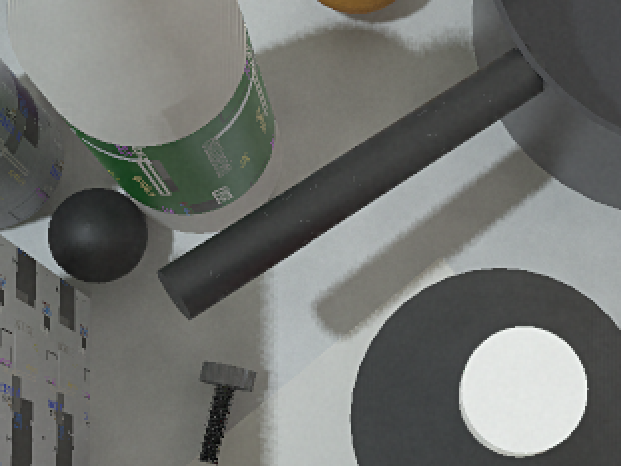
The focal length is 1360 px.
the bolt located at [220, 403] depth:
618 mm
pixel [458, 177] depth:
650 mm
pixel [102, 435] depth:
636 mm
pixel [290, 247] depth:
513 mm
pixel [358, 429] depth:
393 mm
